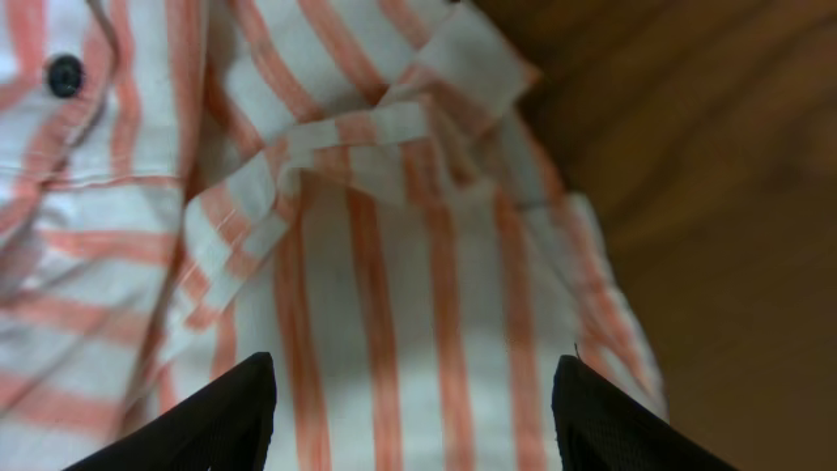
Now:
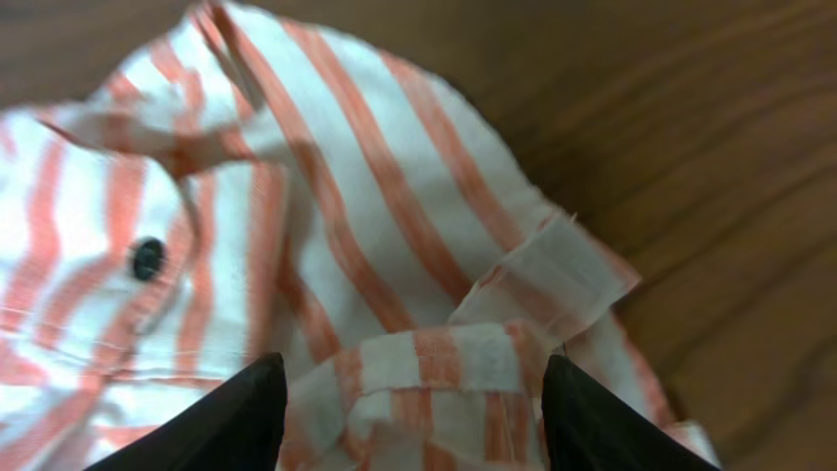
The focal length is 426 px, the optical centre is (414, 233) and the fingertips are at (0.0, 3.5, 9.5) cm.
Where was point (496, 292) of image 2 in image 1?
[412, 88]
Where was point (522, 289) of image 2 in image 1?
[435, 85]
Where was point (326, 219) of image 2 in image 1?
[250, 41]
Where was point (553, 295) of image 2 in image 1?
[463, 89]
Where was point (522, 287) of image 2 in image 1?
[435, 82]
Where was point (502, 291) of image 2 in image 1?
[418, 87]
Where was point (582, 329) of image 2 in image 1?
[490, 123]
